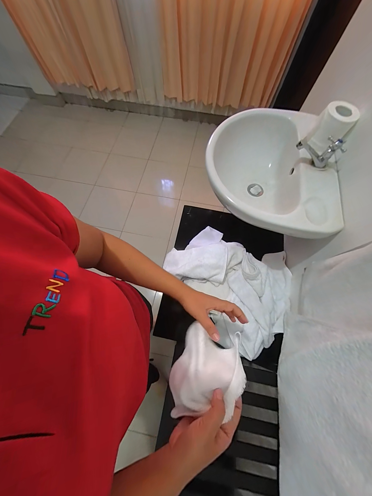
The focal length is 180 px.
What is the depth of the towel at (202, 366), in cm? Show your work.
Opposite edges: (197, 321), (197, 416)
Real size: about 17.3 cm
Size in pixels = 416 - 321 = 95 px
Distance from the camera = focal length * real size / size in pixels = 180 * 17.3 / 95 = 32.8 cm
